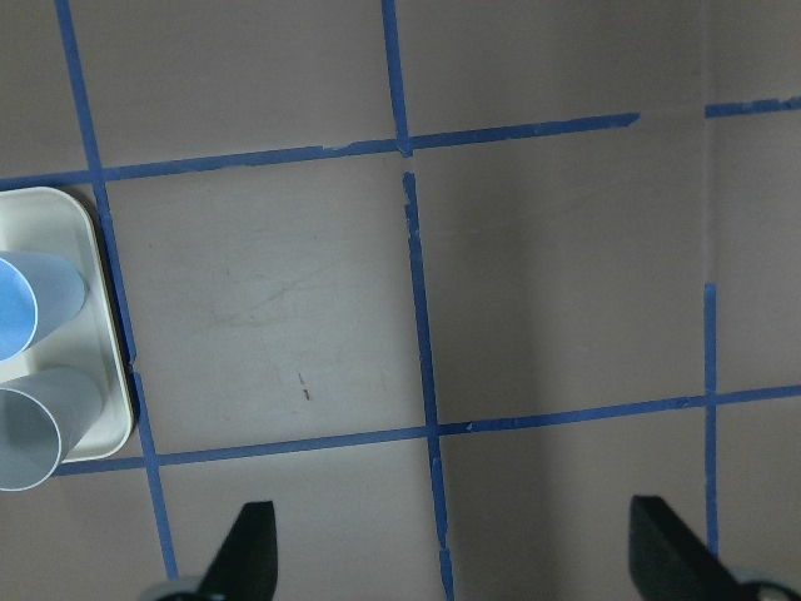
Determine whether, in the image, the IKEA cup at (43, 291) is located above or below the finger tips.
The IKEA cup at (43, 291) appears above the finger tips in the image.
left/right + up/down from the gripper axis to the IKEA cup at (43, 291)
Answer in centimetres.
The gripper should go 26 centimetres to the left and 4 centimetres up.
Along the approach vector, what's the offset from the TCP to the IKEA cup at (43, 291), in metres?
Still 0.24 metres.
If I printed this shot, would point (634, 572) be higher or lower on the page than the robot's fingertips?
In the shot, point (634, 572) appears lower than the robot's fingertips.
